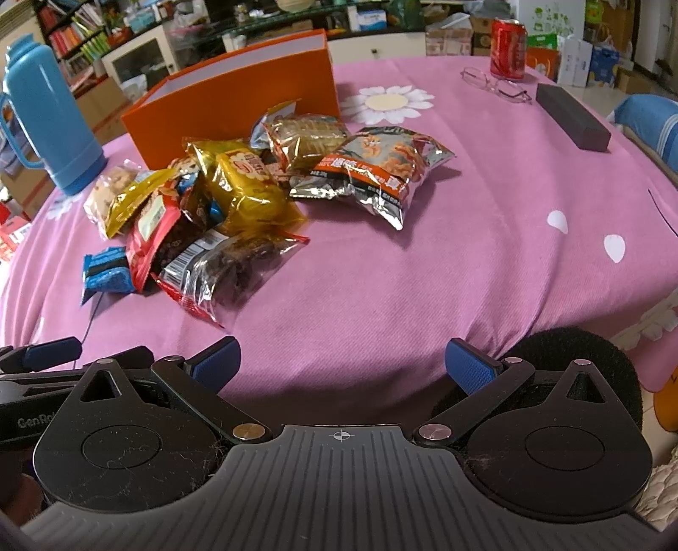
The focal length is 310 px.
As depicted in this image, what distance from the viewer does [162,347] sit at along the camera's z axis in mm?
201

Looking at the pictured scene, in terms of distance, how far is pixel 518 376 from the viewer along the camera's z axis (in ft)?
0.244

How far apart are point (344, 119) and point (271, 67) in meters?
0.118

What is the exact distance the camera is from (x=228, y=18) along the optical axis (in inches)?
51.19

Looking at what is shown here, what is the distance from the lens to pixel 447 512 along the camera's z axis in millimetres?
35

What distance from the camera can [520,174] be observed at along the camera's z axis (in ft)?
0.875

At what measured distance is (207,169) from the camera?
0.237m

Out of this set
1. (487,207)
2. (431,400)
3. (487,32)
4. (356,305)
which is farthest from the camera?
(487,32)

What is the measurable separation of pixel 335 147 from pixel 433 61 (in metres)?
0.431

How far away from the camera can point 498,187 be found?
0.259 metres

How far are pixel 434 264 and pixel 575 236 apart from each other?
13.2cm

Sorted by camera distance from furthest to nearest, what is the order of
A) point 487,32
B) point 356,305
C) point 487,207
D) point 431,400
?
point 487,32, point 487,207, point 356,305, point 431,400

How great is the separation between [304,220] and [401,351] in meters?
0.139

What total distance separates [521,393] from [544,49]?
6.480 ft

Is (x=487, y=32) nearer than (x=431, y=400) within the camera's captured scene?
No

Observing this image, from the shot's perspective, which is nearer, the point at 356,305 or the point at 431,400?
the point at 431,400

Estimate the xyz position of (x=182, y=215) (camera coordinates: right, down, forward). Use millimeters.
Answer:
(-130, -39, 224)

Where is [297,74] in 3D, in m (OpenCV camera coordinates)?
(-0.056, -0.218, 0.311)

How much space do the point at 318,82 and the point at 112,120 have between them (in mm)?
1596

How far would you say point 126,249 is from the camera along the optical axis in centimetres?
23.9

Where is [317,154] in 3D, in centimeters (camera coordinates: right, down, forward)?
(-2.5, -9.4, 25.8)

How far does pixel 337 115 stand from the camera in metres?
0.365

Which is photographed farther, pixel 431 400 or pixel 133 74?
pixel 133 74
